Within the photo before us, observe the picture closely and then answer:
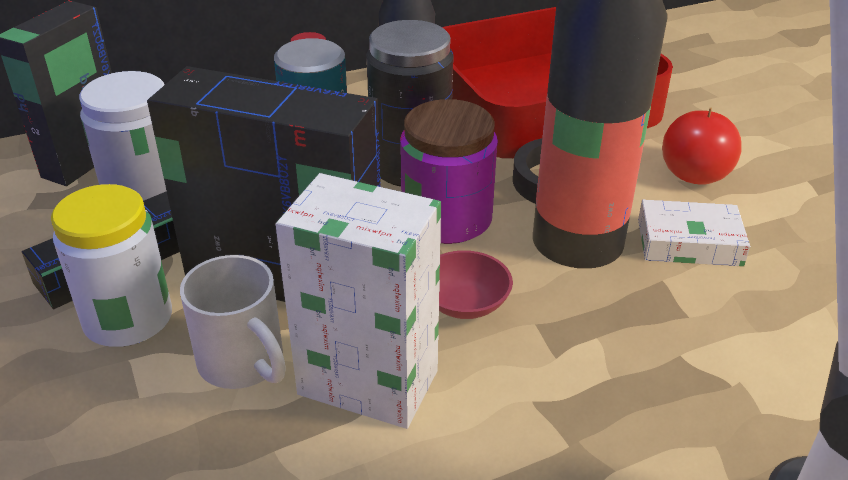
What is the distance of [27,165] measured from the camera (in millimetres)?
936

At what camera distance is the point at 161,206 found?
32.00 inches

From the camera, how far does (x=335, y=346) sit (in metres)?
0.630

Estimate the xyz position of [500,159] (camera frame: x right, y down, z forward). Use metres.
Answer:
(0.084, -0.088, 0.950)

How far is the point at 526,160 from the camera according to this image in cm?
91.3

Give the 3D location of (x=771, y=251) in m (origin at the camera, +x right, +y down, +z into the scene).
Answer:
(0.330, 0.011, 0.827)

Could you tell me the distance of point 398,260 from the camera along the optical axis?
1.824 ft

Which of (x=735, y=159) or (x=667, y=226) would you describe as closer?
(x=667, y=226)

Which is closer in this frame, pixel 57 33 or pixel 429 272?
pixel 429 272

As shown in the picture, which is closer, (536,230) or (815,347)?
(815,347)

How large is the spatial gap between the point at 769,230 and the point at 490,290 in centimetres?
29.6

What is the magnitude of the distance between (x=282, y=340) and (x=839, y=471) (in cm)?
42.6

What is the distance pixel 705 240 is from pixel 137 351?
0.510 m

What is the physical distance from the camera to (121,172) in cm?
81.3

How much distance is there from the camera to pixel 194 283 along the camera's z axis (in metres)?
0.683

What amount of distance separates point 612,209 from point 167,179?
38.3cm

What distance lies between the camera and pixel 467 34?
1079 mm

